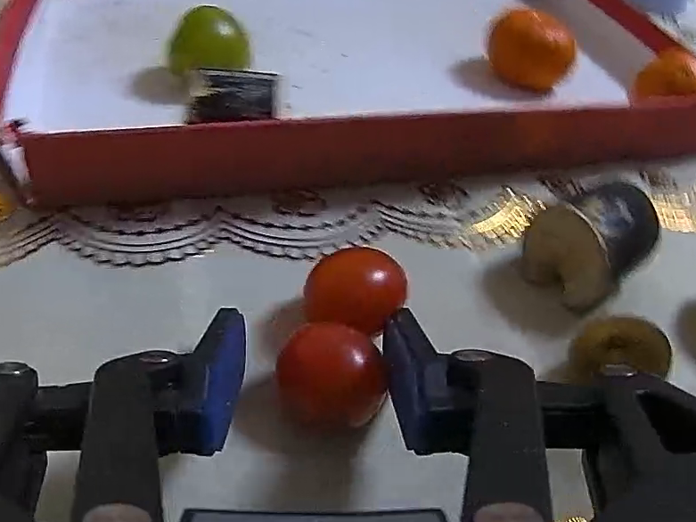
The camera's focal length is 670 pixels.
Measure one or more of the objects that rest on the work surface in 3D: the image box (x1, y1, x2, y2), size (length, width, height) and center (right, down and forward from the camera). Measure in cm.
- red cherry tomato: [275, 322, 388, 428], [2.3, 1.4, 3.0], [-0.5, 3.2, 15.0] cm

